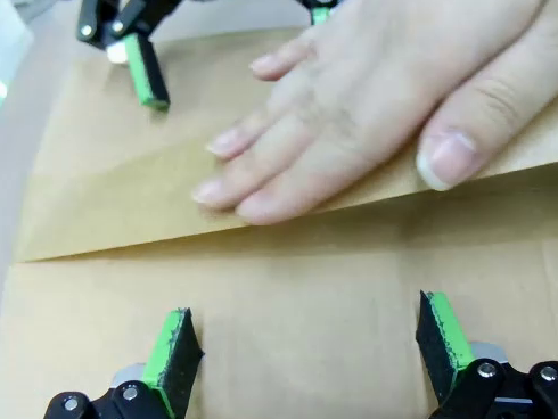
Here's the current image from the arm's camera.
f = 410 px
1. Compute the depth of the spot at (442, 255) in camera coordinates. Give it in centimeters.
15.1 centimeters
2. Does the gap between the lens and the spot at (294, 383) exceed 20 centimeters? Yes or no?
No
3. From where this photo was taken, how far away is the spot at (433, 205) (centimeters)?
16.5 centimeters
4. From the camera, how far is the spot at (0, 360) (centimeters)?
15.1 centimeters
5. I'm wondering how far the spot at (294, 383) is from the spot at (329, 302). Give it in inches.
1.3 inches
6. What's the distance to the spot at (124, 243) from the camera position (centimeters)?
16.8 centimeters
